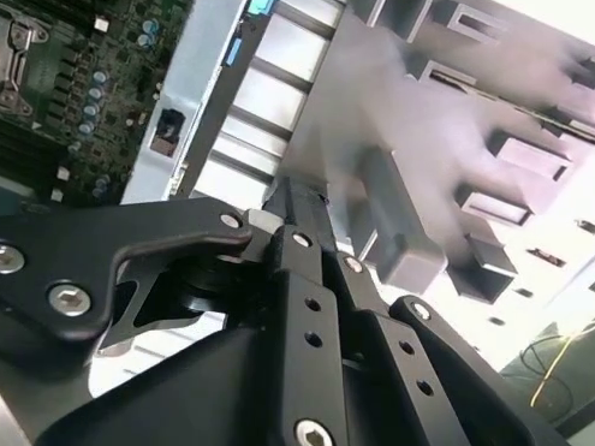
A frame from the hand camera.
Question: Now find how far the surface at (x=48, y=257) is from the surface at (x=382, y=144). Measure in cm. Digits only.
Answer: 31.5

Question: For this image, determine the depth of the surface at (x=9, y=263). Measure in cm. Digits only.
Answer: 7.2

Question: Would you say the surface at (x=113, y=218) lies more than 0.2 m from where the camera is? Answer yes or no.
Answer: no

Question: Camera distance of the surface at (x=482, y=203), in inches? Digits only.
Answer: 15.1

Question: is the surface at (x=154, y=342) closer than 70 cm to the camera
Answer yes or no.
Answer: yes

